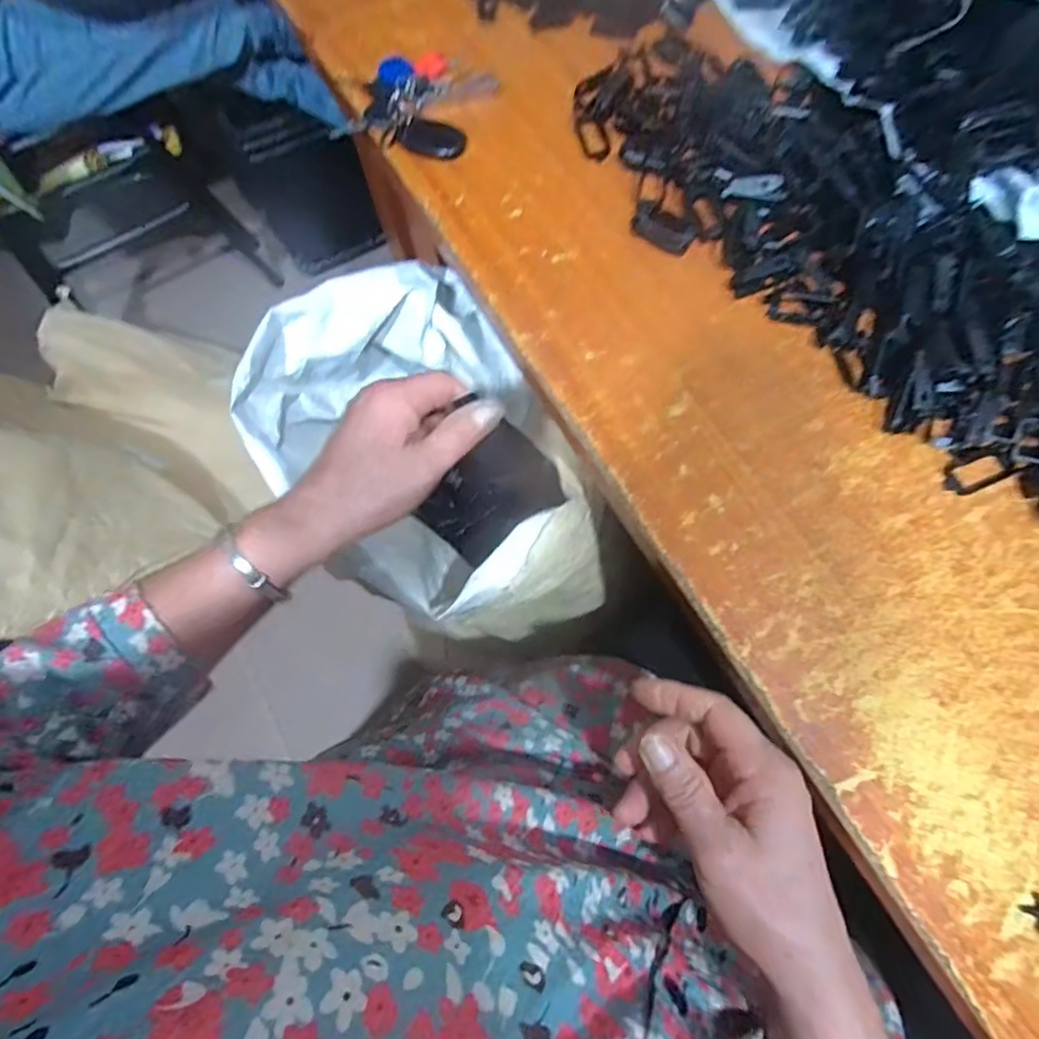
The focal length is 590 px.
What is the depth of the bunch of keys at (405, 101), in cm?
51.1
